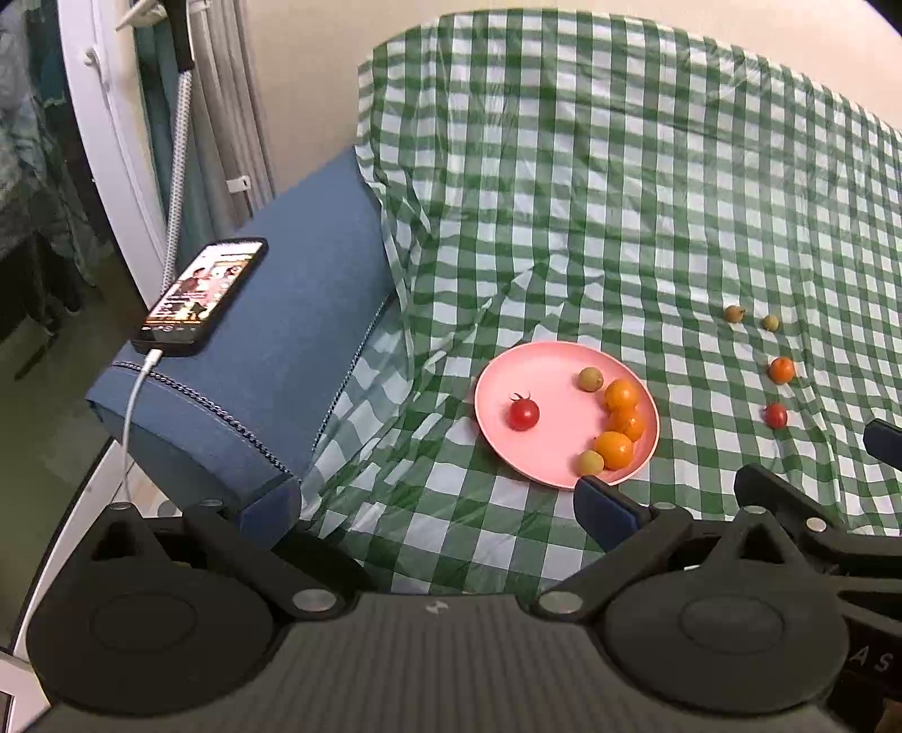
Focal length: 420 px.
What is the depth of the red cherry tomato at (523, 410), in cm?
40.8
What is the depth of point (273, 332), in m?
0.327
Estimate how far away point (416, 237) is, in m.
0.584
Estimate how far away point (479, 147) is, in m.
0.614
